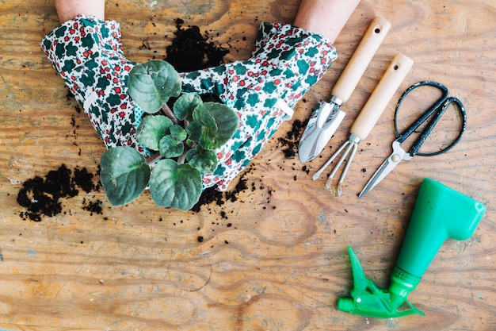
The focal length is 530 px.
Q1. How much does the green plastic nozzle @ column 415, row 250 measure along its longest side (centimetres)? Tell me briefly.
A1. Somewhere around 24.0 cm.

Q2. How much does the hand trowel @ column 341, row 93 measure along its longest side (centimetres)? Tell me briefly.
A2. Somewhere around 25.3 cm.

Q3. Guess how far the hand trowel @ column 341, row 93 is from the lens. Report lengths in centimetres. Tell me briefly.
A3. That's 80.4 cm.

